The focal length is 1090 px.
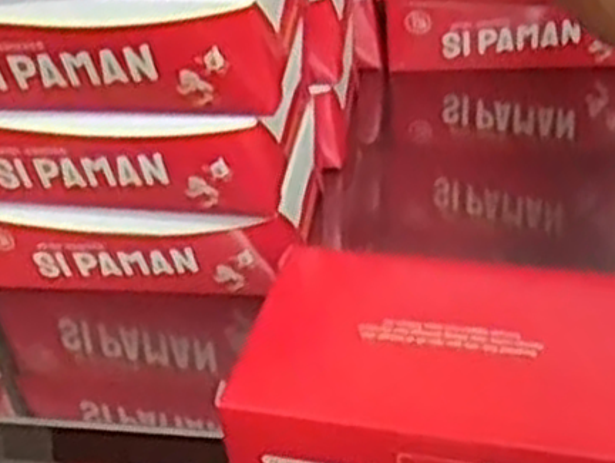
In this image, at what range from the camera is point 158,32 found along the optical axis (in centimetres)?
47.1

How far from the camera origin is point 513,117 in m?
0.775

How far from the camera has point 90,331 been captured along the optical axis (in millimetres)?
619

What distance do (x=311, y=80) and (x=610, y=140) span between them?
26.9 cm

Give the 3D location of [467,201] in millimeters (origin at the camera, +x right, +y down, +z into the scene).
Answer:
(118, -22, 803)

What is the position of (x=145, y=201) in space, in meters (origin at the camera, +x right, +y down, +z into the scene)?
(-0.080, -0.015, 0.544)

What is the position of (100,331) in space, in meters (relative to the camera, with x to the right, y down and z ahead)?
(-0.117, 0.056, 0.617)

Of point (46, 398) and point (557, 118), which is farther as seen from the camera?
point (557, 118)

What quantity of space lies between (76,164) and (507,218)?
375mm

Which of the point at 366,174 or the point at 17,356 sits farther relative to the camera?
the point at 366,174

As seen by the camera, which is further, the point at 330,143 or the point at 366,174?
the point at 366,174

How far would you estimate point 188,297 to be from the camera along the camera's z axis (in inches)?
23.38

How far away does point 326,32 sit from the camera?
24.42 inches

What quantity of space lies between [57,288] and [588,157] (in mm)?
394

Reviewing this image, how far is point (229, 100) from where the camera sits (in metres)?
0.491

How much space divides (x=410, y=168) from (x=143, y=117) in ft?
1.078

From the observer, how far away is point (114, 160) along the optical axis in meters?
0.525

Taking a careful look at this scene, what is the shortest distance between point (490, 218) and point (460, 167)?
4.6 cm

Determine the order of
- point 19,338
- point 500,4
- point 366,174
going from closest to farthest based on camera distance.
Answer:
point 19,338
point 500,4
point 366,174

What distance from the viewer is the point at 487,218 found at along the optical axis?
805 mm

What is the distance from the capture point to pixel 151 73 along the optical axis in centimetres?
48.2

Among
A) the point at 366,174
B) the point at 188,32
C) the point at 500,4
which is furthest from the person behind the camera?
the point at 366,174

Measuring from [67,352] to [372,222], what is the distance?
0.270 metres
